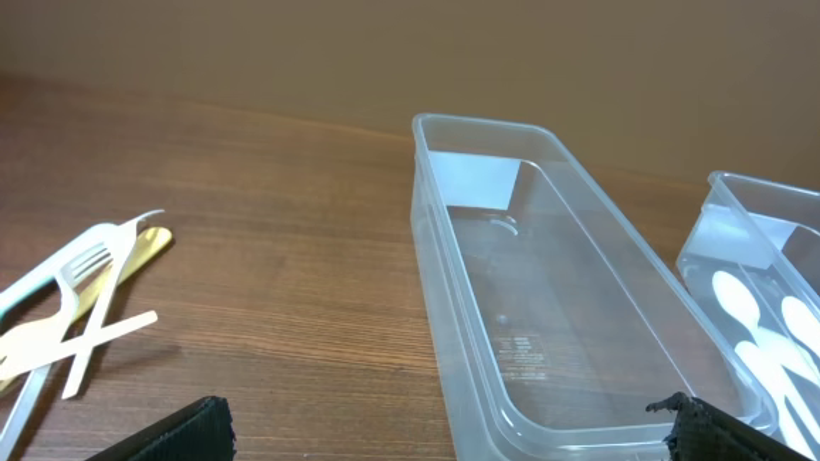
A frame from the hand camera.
(1) From the camera's perspective, if the gripper moves sideways to knock the white plastic utensil at (802, 324) aside, is the gripper side farthest from the white plastic utensil at (802, 324) its left or right?
Options: right | left
Solution: left
(2) Which side of the frame, left or right, holds the white plastic utensil at (802, 324)?
Options: right | left
Solution: right
